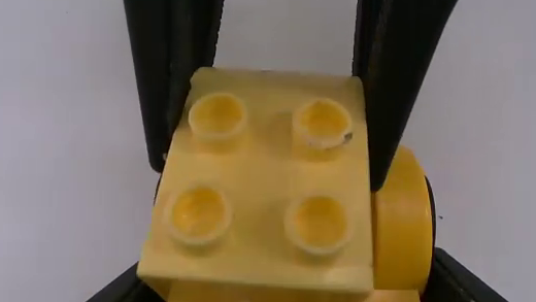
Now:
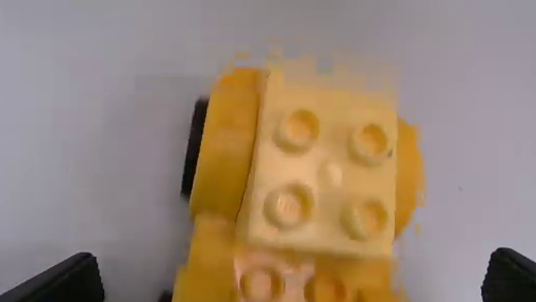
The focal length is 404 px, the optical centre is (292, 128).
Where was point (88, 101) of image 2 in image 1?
[5, 197]
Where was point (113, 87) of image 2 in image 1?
[34, 178]
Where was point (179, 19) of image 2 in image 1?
[108, 103]
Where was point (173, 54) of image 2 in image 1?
[99, 136]
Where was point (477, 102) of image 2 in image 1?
[453, 124]
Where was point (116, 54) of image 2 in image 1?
[41, 146]
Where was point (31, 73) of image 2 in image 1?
out of view
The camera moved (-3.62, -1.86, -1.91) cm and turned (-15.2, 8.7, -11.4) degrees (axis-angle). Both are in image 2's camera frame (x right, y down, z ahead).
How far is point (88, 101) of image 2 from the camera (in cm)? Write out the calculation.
In image 1: (5, 197)
Lens distortion: small
Corrected for the turn = (5, 197) rotated by (15.2, -8.7, 11.4) degrees = (-101, 18)
Parallax in x = -101 − 88 = -189 px
Pixels from centre = -101 − 292 = -393 px
Depth = (focal length × move right − pixels from centre × move ahead) ÷ parallax = (404 × (-3.62) − (-393) × (-1.91)) ÷ (-189) = (-1462.48 − 750.63) ÷ (-189) = -2213.11 ÷ (-189) = 11.7 cm
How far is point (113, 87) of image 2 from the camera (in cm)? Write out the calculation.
In image 1: (34, 178)
Lens distortion: small
Corrected for the turn = (34, 178) rotated by (15.2, -8.7, 11.4) degrees = (-63, 3)
Parallax in x = -63 − 113 = -176 px
Pixels from centre = -63 − 292 = -355 px
Depth = (focal length × move right − pixels from centre × move ahead) ÷ parallax = (404 × (-3.62) − (-355) × (-1.91)) ÷ (-176) = (-1462.48 − 678.05) ÷ (-176) = -2140.53 ÷ (-176) = 12.2 cm
